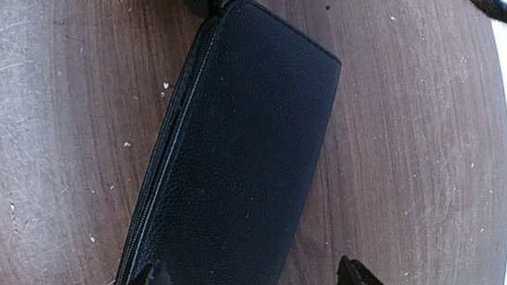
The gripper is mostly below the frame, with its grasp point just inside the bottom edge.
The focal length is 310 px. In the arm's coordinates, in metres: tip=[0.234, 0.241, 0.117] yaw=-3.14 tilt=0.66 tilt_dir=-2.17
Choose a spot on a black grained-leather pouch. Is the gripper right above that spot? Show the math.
Black grained-leather pouch: pixel (227, 185)
Where the gripper would land: (198, 228)
Error right in the picture ≈ 0.018 m
Error up in the picture ≈ 0.023 m
Picture right, in the arm's axes = (cos(yaw), sin(yaw)) = (cos(-3.14), sin(-3.14)) = (-1.000, -0.002)
Picture up, in the arm's axes = (-sin(yaw), cos(yaw)) = (0.002, -1.000)
Move = error right · picture right + error up · picture up = 0.018 · (-1.000, -0.002) + 0.023 · (0.002, -1.000) = (-0.018, -0.023) m
Target = tip + move = (0.234, 0.241) + (-0.018, -0.023) = (0.216, 0.218) m
Length of the move = √((-0.018)² + (-0.023)²) = 0.029 m
Lined up (within 0.02 m)? 0.029 ≥ 0.02, so no
